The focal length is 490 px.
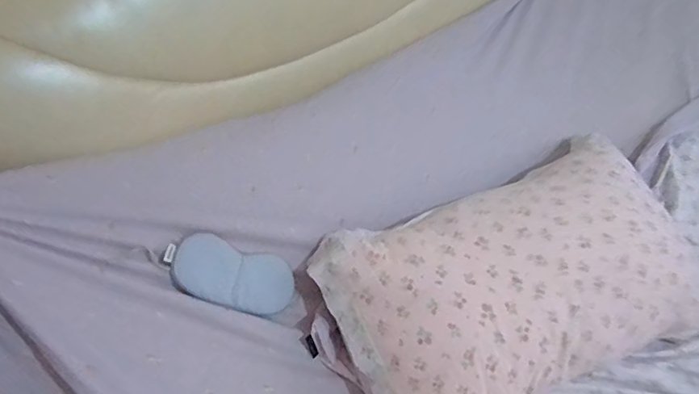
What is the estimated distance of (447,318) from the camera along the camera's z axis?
0.68 m

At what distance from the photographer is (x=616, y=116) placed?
1.11 metres

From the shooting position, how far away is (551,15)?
1197mm

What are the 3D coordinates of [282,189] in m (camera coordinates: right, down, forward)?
(-0.108, -0.012, 0.789)

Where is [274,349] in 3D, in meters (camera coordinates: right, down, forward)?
(-0.113, 0.230, 0.736)

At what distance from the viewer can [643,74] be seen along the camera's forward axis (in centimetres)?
115.4

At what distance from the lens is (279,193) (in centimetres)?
78.7

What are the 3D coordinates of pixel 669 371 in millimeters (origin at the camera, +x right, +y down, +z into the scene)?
(569, 311, 867)

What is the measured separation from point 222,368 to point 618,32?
1184mm

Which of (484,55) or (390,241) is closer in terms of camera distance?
(390,241)

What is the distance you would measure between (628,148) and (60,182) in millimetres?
1095

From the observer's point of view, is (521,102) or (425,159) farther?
(521,102)

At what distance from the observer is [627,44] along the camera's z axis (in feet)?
3.91

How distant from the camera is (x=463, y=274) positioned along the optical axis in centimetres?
70.8

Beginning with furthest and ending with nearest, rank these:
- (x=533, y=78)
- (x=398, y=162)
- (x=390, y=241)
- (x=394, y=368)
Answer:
(x=533, y=78) > (x=398, y=162) > (x=390, y=241) > (x=394, y=368)

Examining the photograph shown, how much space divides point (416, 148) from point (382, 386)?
0.44 m

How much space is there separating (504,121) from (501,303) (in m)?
0.51

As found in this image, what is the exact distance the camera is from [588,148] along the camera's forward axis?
0.92 meters

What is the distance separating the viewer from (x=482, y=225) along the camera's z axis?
76.5 centimetres

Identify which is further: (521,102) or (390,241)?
(521,102)

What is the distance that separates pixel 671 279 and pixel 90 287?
855mm

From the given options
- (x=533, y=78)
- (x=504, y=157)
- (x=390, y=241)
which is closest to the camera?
(x=390, y=241)
